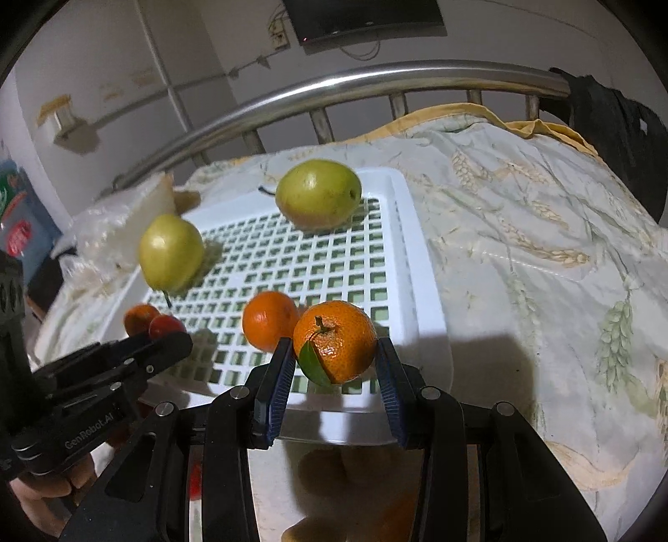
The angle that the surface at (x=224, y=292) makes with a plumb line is 87°.
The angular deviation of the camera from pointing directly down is 43°.
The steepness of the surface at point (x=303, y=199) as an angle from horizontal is 56°.
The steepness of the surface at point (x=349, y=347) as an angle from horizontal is 45°.
